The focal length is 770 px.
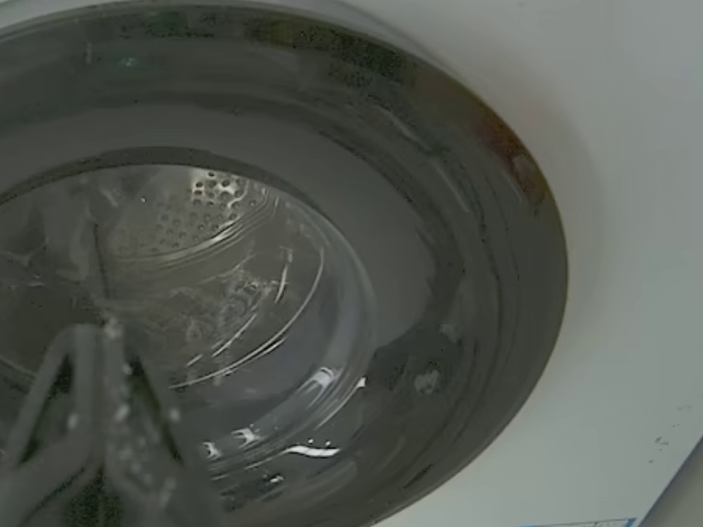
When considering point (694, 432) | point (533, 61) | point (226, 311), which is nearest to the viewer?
point (533, 61)

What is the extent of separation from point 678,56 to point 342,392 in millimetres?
275

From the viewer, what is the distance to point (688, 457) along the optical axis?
29.51 inches

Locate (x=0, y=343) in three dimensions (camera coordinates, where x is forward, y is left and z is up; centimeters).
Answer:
(50.8, 24.2, -5.5)

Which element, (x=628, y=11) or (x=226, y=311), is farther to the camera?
(x=226, y=311)

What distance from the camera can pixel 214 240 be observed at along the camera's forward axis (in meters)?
0.519

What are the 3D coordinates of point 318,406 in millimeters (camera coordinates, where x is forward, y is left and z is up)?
(586, 24, -103)

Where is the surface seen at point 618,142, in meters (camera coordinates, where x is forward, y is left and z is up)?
(0.510, -0.141, 0.067)

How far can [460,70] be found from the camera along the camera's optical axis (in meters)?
0.445

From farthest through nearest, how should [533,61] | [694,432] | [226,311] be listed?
[694,432]
[226,311]
[533,61]

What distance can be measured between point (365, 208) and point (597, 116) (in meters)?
0.140

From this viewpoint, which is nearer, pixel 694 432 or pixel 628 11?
pixel 628 11

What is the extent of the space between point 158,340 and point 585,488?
1.287 feet

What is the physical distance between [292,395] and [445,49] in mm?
276

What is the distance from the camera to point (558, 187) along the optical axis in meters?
0.517

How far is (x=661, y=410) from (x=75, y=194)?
0.482 m

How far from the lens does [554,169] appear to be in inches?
19.92

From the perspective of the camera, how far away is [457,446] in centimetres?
58.3

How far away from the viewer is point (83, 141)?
36.9 cm

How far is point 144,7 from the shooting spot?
0.330 meters

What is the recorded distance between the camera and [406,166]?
0.422 metres

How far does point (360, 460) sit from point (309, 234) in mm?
185
